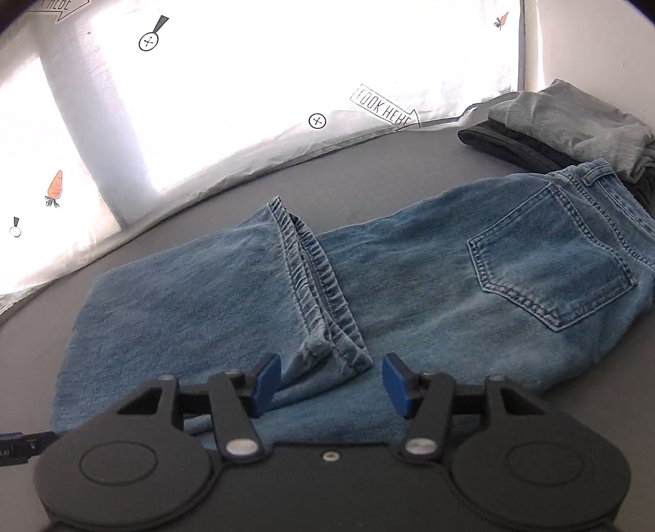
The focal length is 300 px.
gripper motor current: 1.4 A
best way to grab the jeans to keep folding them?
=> Pinch the thick stitched edge of the leg and lift slowly so the fabric doesn't bunch up.
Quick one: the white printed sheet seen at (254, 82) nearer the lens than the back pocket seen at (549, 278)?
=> No
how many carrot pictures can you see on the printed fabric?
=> two
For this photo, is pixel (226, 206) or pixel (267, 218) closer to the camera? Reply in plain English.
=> Of the two, pixel (226, 206) and pixel (267, 218), the one nearest the camera is pixel (267, 218).
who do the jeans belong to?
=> can't tell from a photo
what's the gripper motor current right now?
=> 1.4 A
